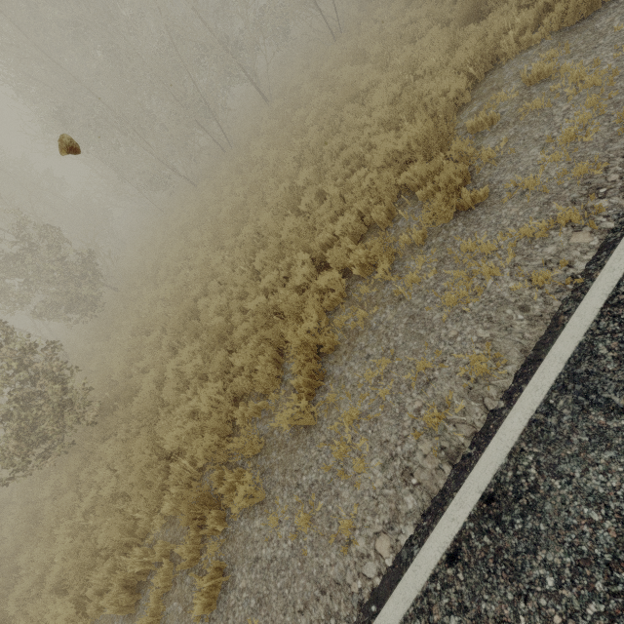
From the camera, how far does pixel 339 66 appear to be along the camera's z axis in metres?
12.4

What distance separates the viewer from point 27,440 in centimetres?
802

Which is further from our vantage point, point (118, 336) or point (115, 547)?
point (118, 336)

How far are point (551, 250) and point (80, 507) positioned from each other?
36.2 feet

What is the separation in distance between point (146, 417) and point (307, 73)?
1822cm

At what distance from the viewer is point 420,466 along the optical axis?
3355mm

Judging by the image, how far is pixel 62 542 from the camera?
6844mm

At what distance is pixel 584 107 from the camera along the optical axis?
4484 millimetres

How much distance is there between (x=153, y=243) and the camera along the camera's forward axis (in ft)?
58.5

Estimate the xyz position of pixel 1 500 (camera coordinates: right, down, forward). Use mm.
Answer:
(-10575, 6425, 10625)

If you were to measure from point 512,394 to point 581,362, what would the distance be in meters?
0.64

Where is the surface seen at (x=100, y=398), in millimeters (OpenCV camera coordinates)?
(-7104, 2904, 10500)

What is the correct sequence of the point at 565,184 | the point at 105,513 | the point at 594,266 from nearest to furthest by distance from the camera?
1. the point at 594,266
2. the point at 565,184
3. the point at 105,513

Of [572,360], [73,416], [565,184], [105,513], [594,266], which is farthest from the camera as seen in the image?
[73,416]

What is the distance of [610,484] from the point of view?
90.8 inches

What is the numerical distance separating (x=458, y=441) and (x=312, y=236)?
5501 mm

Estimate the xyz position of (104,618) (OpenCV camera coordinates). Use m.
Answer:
(-3.45, 5.10, 5.19)

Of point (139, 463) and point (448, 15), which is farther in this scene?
point (448, 15)

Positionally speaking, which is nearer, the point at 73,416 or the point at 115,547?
the point at 115,547

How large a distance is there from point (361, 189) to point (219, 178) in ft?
36.7

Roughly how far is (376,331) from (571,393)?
2.40 m

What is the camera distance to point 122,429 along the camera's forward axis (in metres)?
8.13

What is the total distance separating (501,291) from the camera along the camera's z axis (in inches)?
151
